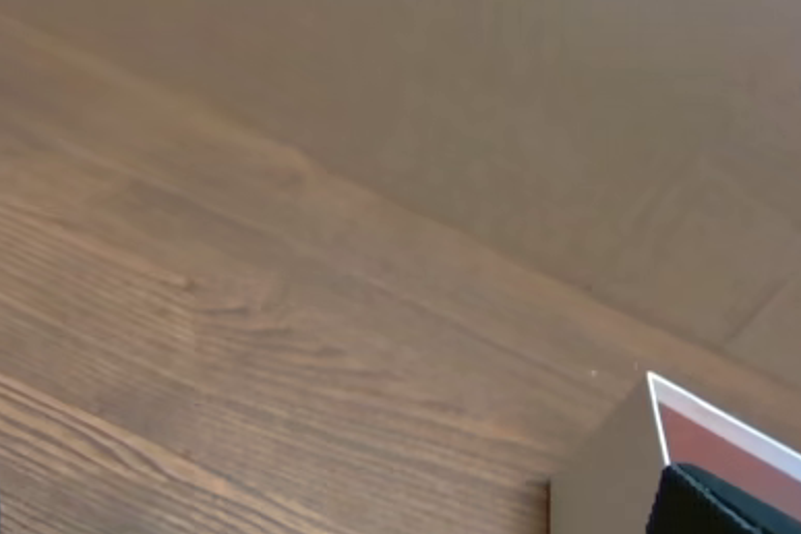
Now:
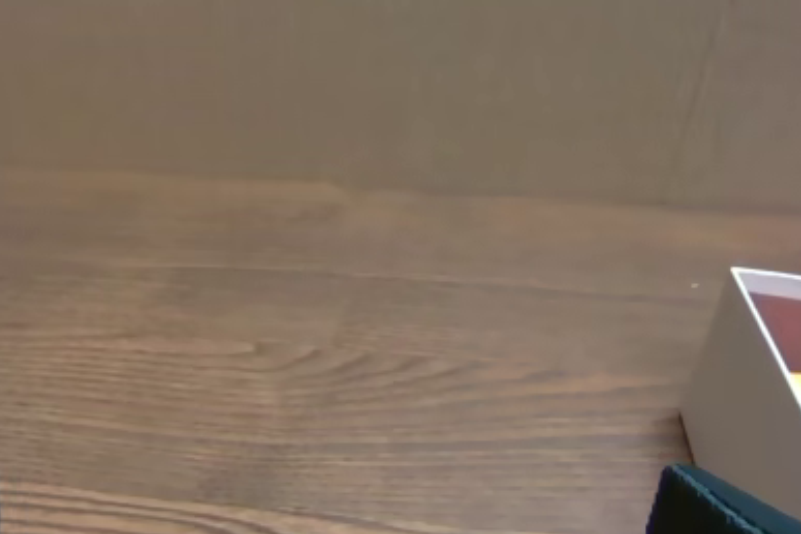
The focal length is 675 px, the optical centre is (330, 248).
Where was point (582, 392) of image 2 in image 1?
[473, 433]
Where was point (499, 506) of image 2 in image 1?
[372, 511]
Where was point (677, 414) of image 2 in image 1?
[547, 482]
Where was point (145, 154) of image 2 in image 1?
[132, 51]
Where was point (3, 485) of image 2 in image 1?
out of view
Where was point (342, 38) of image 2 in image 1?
[369, 21]
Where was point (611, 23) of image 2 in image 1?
[611, 113]
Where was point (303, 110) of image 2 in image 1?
[303, 73]
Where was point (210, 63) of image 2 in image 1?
out of view
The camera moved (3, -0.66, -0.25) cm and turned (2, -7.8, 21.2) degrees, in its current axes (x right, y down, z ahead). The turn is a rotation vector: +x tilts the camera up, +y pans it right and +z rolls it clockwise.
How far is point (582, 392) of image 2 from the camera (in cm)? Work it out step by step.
Match in image 1: (473, 433)
Lens distortion: small
Corrected for the turn = (473, 433) rotated by (-2, 7.8, -21.2) degrees = (638, 382)
Disparity in x = 638 − 582 = 56 px
Pixels from centre = 638 − 330 = 308 px
Depth = (focal length × move right − pixels from centre × move ahead) ÷ disparity = (675 × 3 − 308 × (-0.25)) ÷ 56 = (2025 − (-77)) ÷ 56 = 2102 ÷ 56 = 37.5 cm
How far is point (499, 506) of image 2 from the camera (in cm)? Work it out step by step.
Match in image 1: (372, 511)
Lens distortion: small
Corrected for the turn = (372, 511) rotated by (-2, 7.8, -21.2) degrees = (566, 494)
Disparity in x = 566 − 499 = 67 px
Pixels from centre = 566 − 330 = 236 px
Depth = (focal length × move right − pixels from centre × move ahead) ÷ disparity = (675 × 3 − 236 × (-0.25)) ÷ 67 = (2025 − (-59)) ÷ 67 = 2084 ÷ 67 = 31.1 cm
